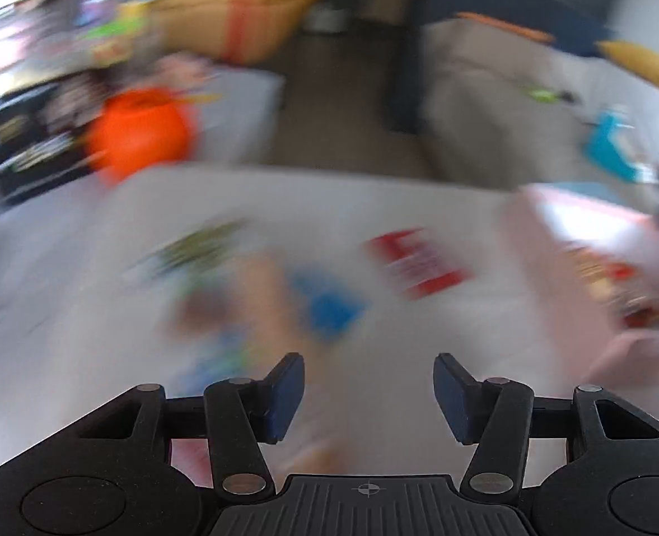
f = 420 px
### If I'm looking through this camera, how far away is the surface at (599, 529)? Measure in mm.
42 millimeters

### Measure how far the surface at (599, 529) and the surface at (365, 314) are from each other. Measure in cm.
25.9 centimeters

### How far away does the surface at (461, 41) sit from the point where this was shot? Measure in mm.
1433 millimeters

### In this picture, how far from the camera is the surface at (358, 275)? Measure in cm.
32.9 centimeters

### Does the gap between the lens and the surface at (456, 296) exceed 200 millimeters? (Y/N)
Y

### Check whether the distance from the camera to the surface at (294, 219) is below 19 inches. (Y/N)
Y

